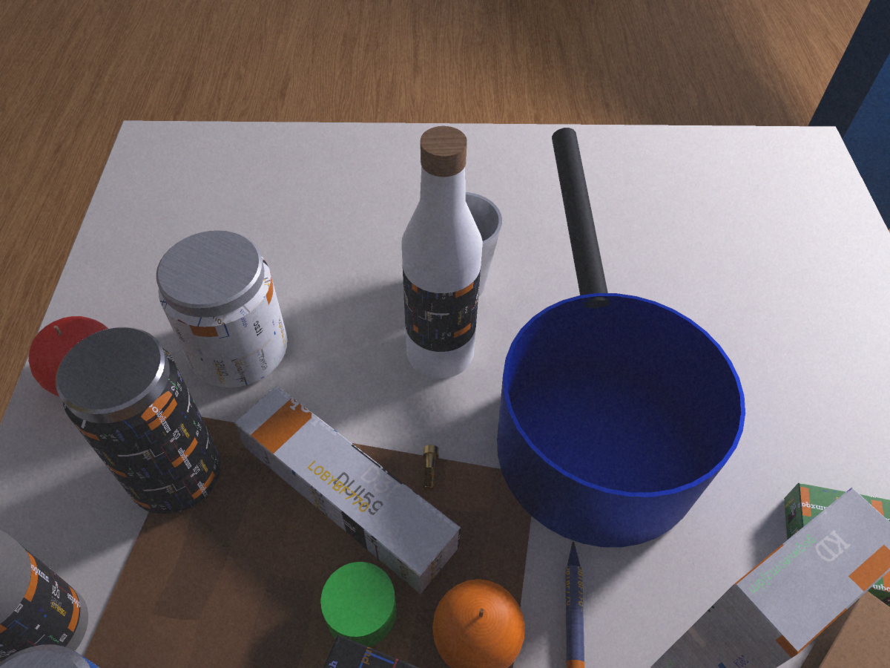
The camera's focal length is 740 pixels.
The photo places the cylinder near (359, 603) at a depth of 49.3 cm.
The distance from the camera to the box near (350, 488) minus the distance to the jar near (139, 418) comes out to 7.5 cm.
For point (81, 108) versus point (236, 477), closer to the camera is point (236, 477).
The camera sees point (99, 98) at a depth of 208.0 cm.
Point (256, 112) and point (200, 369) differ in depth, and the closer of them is point (200, 369).
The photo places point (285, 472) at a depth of 55.7 cm.
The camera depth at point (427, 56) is 222.7 cm.
